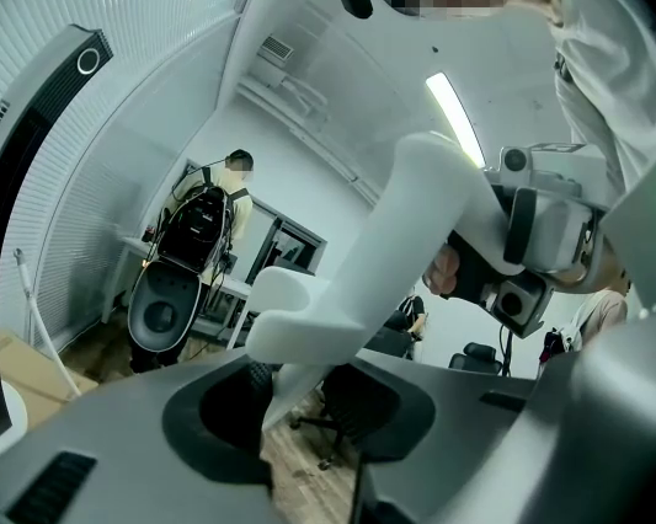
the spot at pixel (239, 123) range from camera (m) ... 2.0
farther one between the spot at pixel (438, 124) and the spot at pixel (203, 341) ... spot at pixel (438, 124)
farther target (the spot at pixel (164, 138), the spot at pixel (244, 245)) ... spot at pixel (244, 245)
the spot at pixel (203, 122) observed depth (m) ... 1.5
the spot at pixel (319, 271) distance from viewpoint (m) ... 2.9
